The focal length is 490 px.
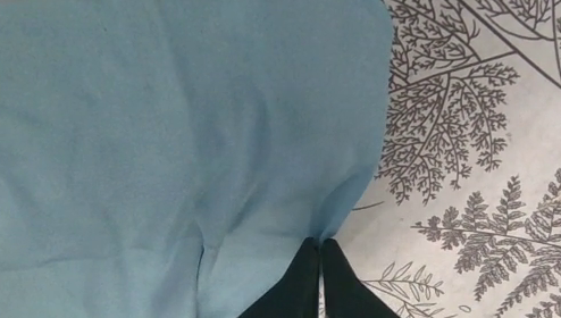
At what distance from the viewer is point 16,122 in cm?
13.4

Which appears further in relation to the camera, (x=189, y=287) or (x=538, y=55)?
(x=189, y=287)

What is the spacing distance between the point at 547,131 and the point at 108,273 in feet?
0.45

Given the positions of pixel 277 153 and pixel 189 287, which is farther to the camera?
pixel 189 287

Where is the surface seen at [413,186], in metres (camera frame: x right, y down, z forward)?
(0.039, 0.008, 0.140)

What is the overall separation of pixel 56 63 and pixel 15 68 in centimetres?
1.0

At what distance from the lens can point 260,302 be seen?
0.10 metres

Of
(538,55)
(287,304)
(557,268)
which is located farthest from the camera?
(557,268)

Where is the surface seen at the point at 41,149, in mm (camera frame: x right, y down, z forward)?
(-63, -2, 137)

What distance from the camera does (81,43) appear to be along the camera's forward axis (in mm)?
123

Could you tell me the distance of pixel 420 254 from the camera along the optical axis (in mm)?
151

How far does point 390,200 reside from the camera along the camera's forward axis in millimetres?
142

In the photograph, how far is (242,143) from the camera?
5.21 inches

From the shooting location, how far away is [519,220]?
144 mm

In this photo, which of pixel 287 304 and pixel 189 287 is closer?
pixel 287 304

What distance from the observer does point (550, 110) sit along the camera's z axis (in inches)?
5.02

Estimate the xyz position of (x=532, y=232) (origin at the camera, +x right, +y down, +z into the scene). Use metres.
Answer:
(0.080, 0.023, 0.145)

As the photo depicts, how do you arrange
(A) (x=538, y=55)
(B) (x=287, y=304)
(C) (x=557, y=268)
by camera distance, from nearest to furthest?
(B) (x=287, y=304) < (A) (x=538, y=55) < (C) (x=557, y=268)

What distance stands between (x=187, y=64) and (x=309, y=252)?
2.26 inches

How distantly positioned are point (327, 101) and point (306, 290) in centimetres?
5.0

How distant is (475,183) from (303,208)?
5.1cm

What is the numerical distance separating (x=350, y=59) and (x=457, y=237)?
6.7cm

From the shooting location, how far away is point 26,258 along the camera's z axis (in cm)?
15.2
